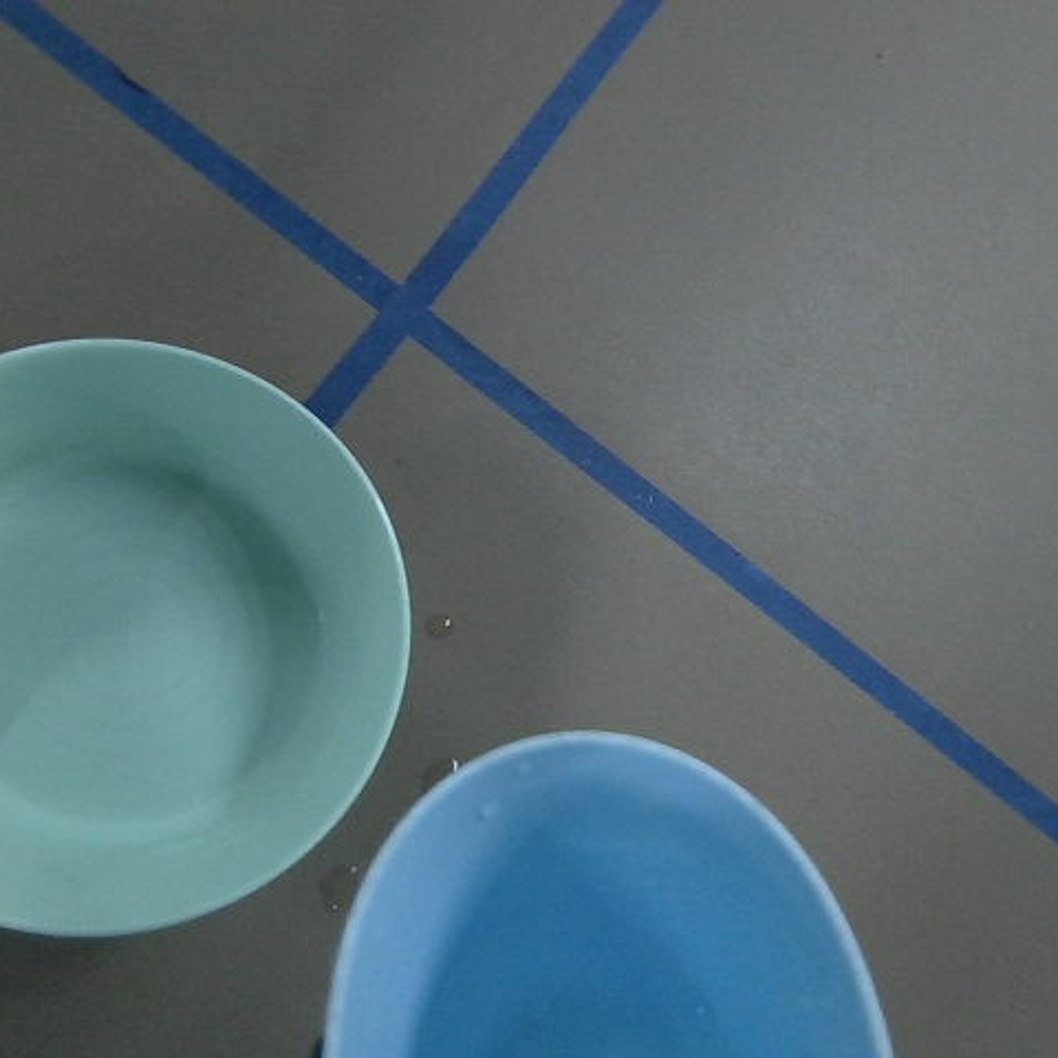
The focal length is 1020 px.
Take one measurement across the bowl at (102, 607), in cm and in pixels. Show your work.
Actual size ~ 11.8 cm
Edge pixels: (103, 340), (103, 933)
Size in the image = 933 - 340 = 593 px
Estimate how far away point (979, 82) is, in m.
0.35
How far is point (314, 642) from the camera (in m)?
0.24
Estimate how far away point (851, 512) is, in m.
0.31
